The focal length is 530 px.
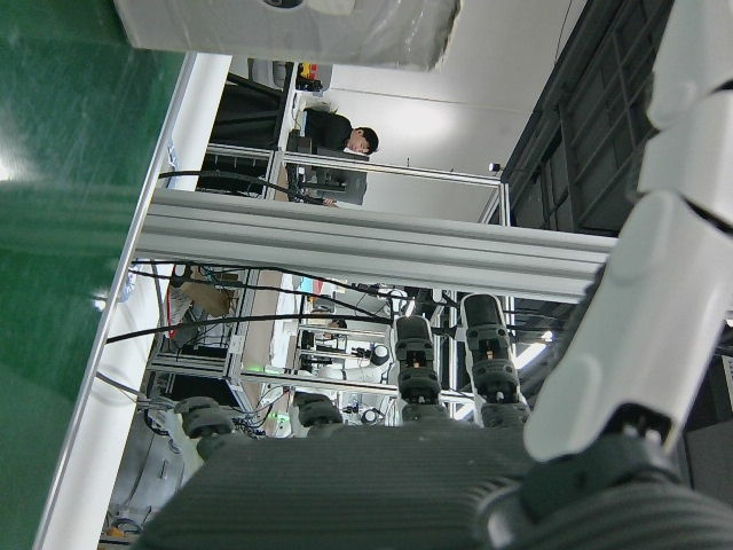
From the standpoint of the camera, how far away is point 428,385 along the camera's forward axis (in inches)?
9.92

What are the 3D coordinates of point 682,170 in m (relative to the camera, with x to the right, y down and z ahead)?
(0.068, -0.023, 0.114)

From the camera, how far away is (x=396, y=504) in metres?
0.102

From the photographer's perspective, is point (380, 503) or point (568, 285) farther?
point (568, 285)

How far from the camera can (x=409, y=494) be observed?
10.3 cm

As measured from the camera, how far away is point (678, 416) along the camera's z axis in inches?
3.77

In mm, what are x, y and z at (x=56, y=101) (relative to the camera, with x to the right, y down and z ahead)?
(-130, -74, 222)

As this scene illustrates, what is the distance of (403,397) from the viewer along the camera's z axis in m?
0.245

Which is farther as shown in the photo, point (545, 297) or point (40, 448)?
point (545, 297)

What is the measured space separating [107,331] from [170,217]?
0.637 feet

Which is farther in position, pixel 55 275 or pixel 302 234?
pixel 302 234

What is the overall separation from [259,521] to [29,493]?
0.654 ft

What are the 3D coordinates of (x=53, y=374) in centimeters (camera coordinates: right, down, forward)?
(-14.6, 4.4, 24.5)

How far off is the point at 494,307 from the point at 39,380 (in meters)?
0.222

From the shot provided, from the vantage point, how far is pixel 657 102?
0.149m

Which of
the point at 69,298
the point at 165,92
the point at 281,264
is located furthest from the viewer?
the point at 281,264

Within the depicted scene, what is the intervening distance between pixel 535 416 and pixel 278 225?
0.392 meters

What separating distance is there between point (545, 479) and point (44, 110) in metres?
0.226

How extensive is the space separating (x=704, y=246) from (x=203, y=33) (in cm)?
26.8

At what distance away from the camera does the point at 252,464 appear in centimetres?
11.2

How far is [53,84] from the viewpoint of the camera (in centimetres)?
21.9

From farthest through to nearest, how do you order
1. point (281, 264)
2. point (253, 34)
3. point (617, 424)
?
1. point (281, 264)
2. point (253, 34)
3. point (617, 424)

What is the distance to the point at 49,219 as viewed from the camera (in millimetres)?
226
